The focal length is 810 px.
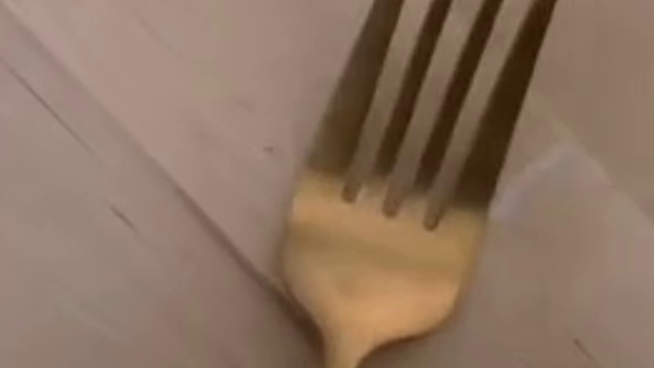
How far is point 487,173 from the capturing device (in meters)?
0.110

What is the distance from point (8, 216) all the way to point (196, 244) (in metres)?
0.026

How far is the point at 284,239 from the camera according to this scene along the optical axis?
0.362ft

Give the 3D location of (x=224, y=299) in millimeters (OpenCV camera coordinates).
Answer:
(-14, 16, 111)

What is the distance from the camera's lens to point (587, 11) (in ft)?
0.384

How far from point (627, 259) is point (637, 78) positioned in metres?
0.025

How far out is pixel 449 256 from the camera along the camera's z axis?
0.108 meters

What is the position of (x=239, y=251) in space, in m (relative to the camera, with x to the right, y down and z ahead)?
(-0.012, 0.010, 0.112)

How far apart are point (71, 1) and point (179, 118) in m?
0.022

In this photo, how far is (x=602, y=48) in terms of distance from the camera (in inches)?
4.58

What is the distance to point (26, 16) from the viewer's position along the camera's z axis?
11.5 centimetres

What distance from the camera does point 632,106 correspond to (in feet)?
0.379

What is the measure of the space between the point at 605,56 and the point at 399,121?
1.21 inches

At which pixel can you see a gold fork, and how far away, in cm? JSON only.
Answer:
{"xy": [397, 214], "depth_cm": 10.9}

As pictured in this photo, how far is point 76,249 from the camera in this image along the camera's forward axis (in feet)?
0.366
